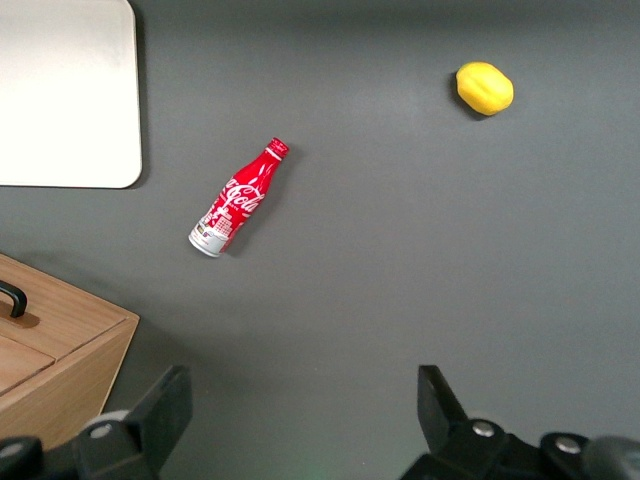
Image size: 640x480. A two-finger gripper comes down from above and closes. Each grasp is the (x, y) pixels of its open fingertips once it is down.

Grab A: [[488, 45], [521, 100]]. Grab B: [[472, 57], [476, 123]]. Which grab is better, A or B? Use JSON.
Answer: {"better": "B", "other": "slips"}

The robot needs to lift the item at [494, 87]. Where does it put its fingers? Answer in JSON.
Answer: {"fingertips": [[458, 66], [502, 113]]}

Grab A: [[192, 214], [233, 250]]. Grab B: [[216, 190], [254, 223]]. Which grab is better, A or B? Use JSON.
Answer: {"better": "B", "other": "off_balance"}

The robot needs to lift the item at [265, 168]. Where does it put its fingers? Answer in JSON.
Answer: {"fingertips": [[223, 181], [262, 212]]}

